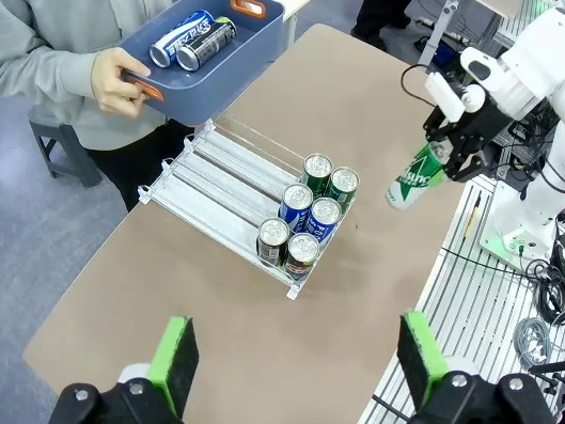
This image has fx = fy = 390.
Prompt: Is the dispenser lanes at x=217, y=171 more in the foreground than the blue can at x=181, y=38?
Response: Nope

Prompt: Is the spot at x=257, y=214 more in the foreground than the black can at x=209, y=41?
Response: Nope

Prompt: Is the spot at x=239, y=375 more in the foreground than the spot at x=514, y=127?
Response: Yep

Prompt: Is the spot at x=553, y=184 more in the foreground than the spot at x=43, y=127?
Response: Yep

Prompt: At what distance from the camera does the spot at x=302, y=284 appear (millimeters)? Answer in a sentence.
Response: The camera is separated from the spot at x=302, y=284 by 711 millimetres.

